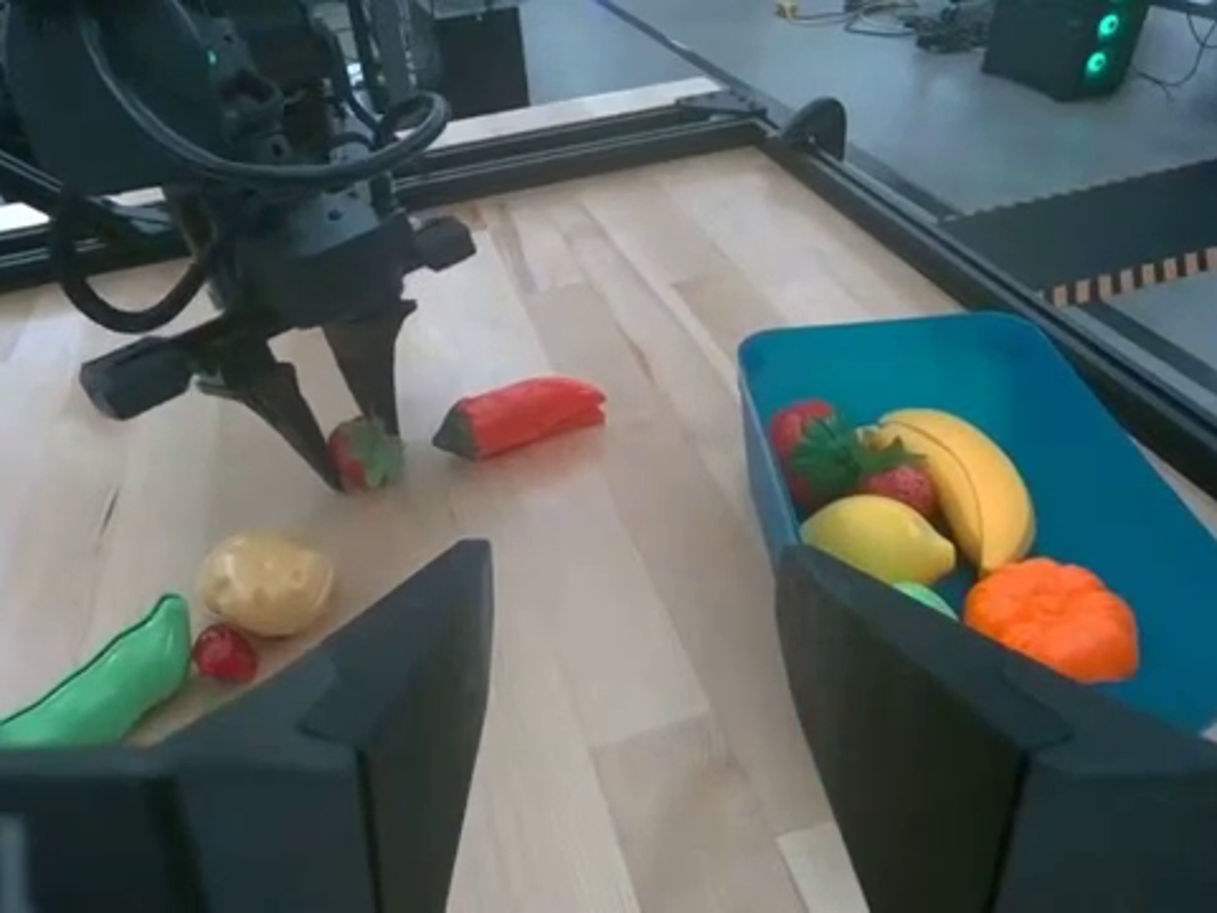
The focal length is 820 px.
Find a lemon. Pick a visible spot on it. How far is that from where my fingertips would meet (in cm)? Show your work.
Where the fingertips would meet: pixel (643, 590), depth ≈ 10.9 cm
Lemon: pixel (881, 538), depth ≈ 29.8 cm
Ahead = object depth - fingertip depth = 29.8 - 10.9 = 18.9 cm
Right of the fingertips ≈ 10.5 cm
Down from the fingertips ≈ 1.4 cm
Straight-line distance = √(ahead² + right² + down²) = √(18.9² + 10.5² + 1.4²) = 21.7 cm
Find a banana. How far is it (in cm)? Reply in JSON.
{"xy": [952, 483], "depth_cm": 33.1}
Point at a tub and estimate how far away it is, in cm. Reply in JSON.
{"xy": [1177, 571], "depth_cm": 25.8}
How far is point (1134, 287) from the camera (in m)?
1.963
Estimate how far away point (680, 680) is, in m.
0.307
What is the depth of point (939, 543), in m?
0.298
